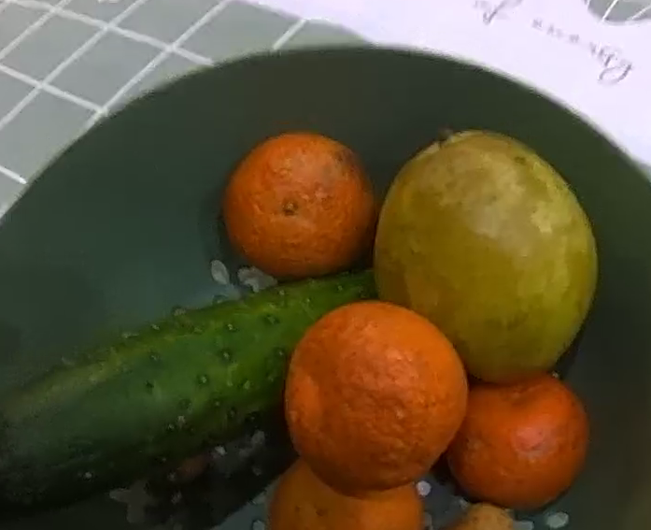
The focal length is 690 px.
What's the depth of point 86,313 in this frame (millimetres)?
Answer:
~208 millimetres
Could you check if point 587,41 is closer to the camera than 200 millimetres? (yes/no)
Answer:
no
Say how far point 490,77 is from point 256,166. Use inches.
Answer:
~2.9 inches
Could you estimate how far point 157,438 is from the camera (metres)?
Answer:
~0.161 metres
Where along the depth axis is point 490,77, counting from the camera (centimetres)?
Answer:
~19.9 centimetres
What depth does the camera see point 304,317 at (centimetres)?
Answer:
~19.3 centimetres
